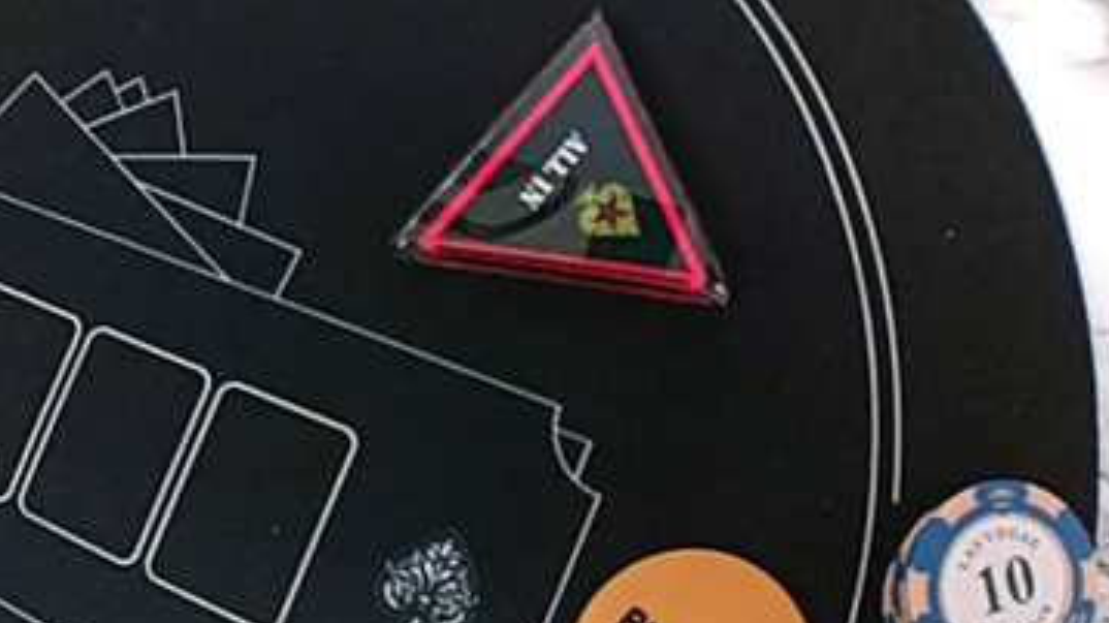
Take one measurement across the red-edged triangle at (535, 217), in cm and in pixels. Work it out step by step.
True size: about 5.4 cm
Edge pixels: (434, 265), (667, 156)
Size in pixels = sqrt((667 - 434)^2 + (265 - 156)^2) = 257 px
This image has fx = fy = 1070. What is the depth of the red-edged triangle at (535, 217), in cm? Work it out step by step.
Depth = focal length * true size / size in pixels = 1070 * 5.4 / 257 = 22.5 cm
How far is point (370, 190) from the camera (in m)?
0.230
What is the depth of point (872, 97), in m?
0.220
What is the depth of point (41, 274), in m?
0.238
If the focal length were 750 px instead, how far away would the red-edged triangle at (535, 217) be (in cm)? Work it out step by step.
Depth = focal length * true size / size in pixels = 750 * 5.4 / 257 = 15.8 cm
